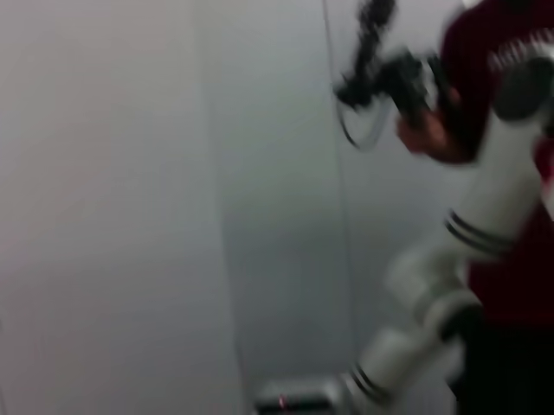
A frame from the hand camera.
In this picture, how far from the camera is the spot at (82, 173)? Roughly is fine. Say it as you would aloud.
Eight hundred sixty-six millimetres.

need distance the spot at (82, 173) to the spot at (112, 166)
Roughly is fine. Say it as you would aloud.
Forty-nine millimetres.

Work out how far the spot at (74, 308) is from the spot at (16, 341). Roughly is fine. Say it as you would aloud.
Ninety-nine millimetres.

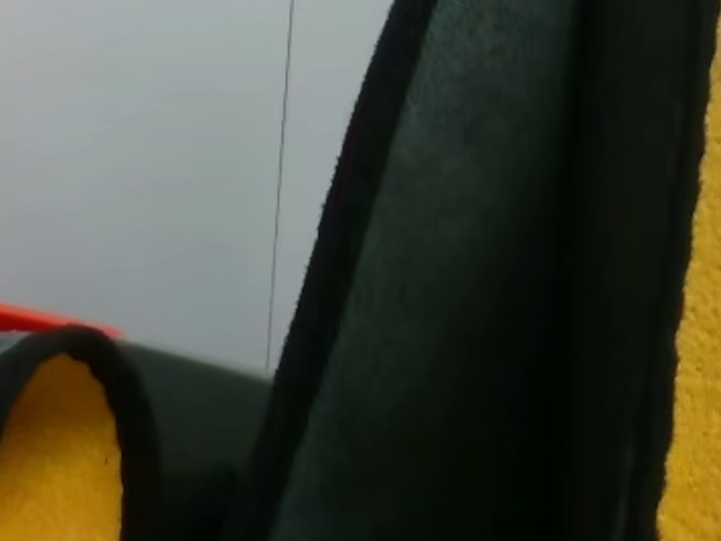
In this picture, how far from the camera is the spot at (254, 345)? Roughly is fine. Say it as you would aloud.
Six hundred twenty-four millimetres.

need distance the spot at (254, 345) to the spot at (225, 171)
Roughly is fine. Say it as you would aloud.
Ninety-three millimetres.

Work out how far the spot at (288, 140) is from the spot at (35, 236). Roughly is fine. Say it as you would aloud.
One hundred sixty-three millimetres.

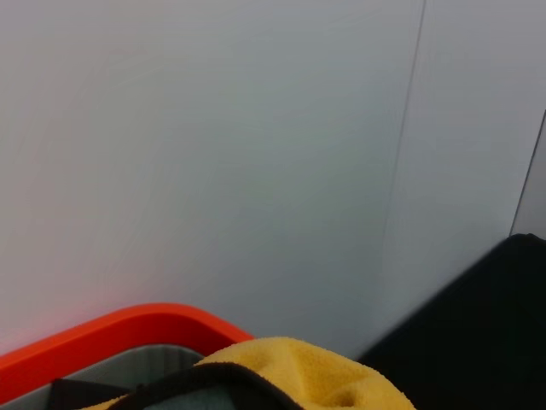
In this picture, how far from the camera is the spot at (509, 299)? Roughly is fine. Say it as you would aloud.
Six hundred fifty-three millimetres.

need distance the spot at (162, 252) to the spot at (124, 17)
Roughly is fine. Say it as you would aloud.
One hundred thirty-four millimetres.

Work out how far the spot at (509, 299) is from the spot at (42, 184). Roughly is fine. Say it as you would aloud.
Five hundred eighty-eight millimetres.

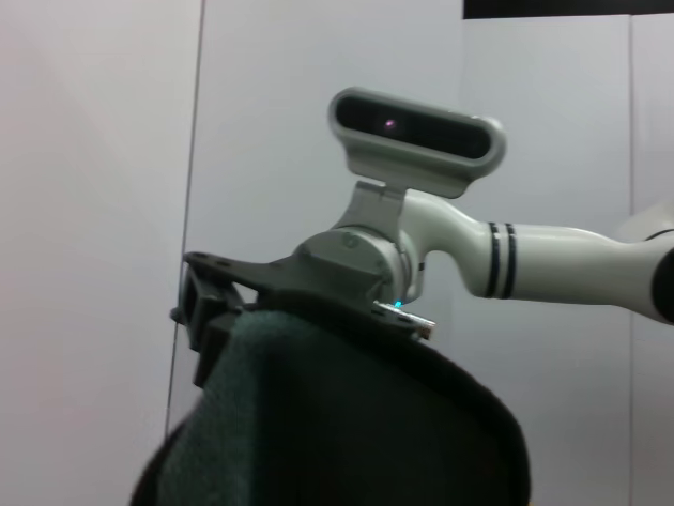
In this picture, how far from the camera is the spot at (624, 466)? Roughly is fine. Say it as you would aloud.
One thousand one hundred sixty-four millimetres.

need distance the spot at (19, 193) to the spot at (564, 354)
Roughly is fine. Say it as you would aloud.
Nine hundred fifty-two millimetres.

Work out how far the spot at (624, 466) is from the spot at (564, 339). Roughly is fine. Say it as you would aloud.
Two hundred forty-one millimetres.

